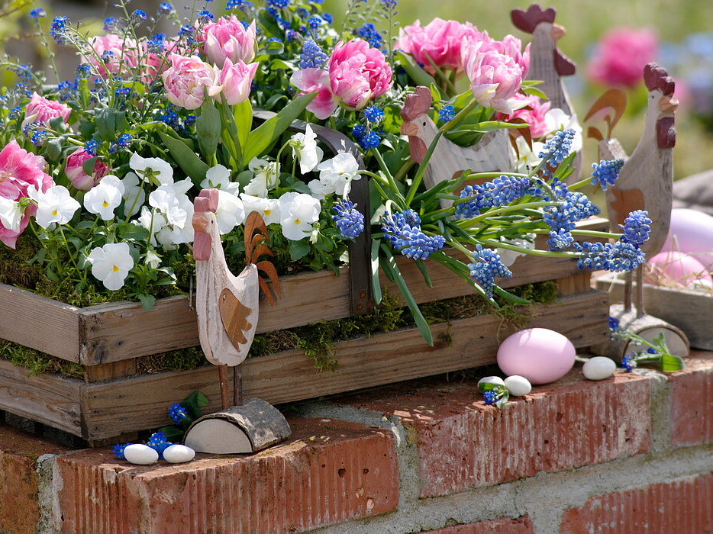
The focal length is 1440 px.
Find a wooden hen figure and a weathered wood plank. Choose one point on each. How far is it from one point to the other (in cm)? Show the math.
Wooden hen figure: pixel (230, 332), depth ~ 93.9 cm
Weathered wood plank: pixel (352, 366), depth ~ 103.2 cm
Gap in the image plane ~ 8.9 cm
Depth gap = 103.2 - 93.9 = 9.3 cm
Total distance = sqrt(gap in the image plane**2 + depth gap**2) = sqrt(8.9**2 + 9.3**2) = 12.9 cm
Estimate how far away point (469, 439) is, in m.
1.027
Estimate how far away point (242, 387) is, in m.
0.988
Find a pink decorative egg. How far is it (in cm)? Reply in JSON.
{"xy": [537, 355], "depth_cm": 106.3}
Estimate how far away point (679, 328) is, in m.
1.173
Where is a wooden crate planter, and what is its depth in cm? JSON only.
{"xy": [178, 326], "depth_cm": 96.5}
